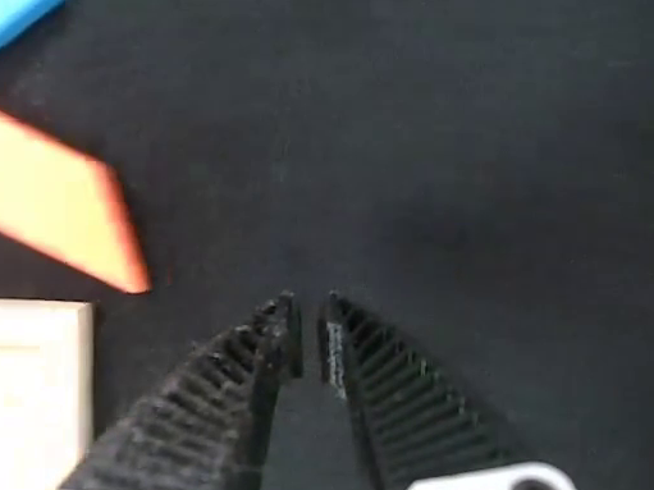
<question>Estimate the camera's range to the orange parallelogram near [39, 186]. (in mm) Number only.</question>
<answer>153</answer>
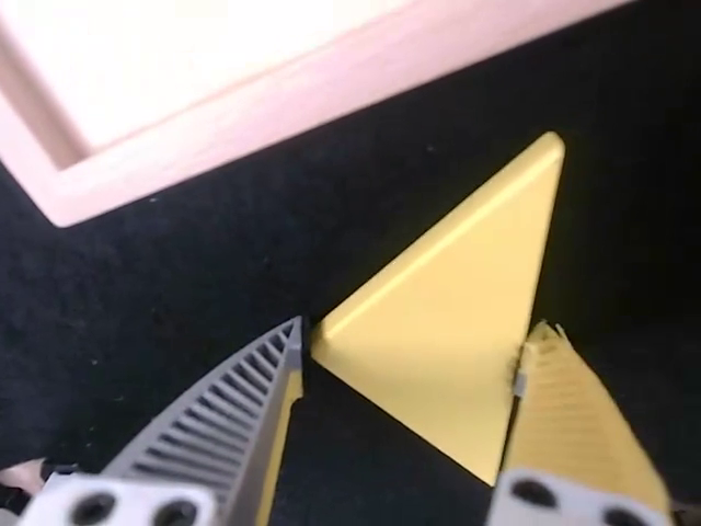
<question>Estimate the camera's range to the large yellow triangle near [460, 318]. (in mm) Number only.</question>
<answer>110</answer>
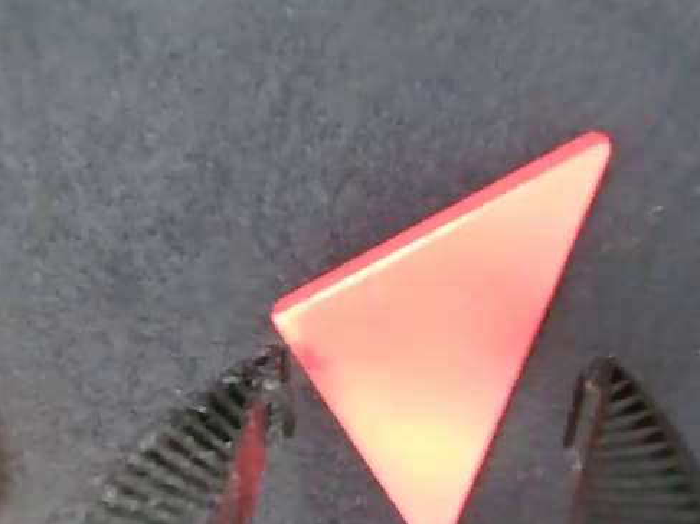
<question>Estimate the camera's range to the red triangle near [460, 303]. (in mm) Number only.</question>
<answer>125</answer>
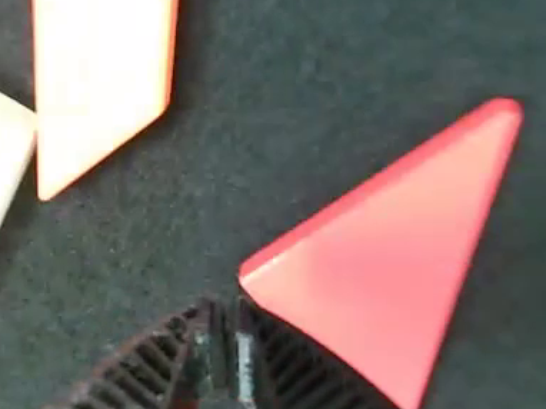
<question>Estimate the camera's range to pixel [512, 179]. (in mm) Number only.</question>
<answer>148</answer>
